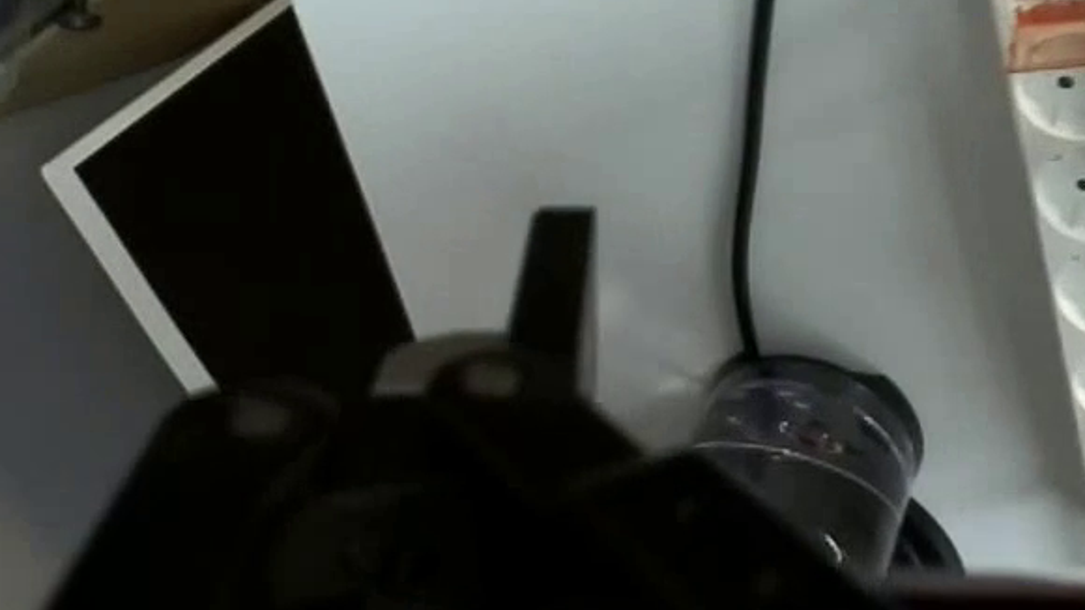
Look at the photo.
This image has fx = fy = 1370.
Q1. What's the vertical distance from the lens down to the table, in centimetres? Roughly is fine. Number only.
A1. 46

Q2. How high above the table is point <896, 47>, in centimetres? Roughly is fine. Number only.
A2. 0

